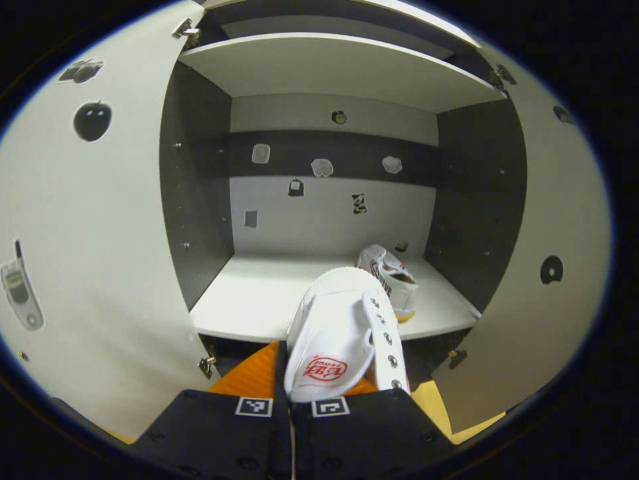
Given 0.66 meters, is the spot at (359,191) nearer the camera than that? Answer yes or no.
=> Yes.
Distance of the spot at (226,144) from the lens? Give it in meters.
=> 0.38 meters from the camera.
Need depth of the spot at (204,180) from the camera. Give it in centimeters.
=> Depth: 31 centimeters.
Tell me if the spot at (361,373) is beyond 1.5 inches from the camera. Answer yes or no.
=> Yes.
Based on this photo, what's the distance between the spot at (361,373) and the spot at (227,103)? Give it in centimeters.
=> It's about 53 centimeters.
